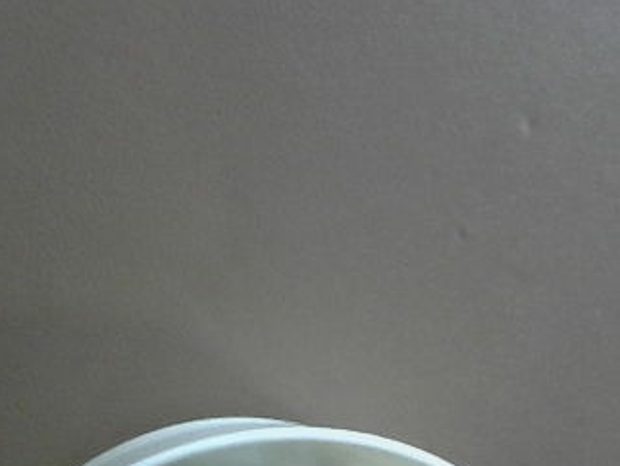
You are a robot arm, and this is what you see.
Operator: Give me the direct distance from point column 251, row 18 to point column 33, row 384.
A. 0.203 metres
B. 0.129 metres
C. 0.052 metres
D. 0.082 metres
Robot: D.
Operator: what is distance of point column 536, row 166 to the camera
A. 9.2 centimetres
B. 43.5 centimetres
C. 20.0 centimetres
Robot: C.
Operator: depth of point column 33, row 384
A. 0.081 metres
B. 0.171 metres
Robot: B.
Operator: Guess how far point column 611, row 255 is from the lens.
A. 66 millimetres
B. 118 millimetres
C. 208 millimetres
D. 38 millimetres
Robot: C.
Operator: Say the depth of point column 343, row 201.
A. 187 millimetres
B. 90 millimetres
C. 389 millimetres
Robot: A.
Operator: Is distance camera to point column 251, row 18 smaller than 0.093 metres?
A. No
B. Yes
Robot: A.
